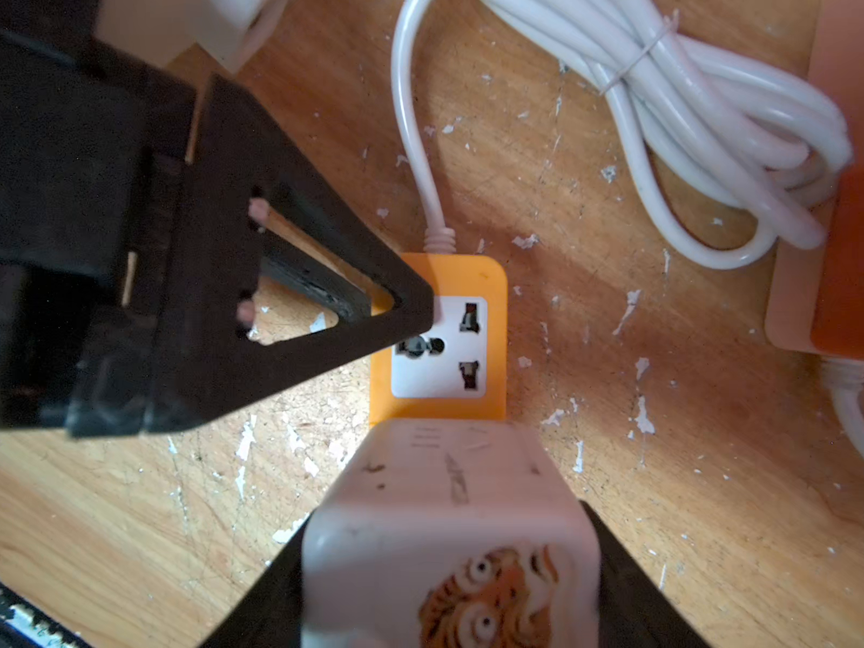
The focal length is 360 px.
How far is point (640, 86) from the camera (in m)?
0.135
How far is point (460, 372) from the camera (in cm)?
12.9
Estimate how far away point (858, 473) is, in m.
0.159
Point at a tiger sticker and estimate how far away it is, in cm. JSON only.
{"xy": [499, 603], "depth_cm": 6.5}
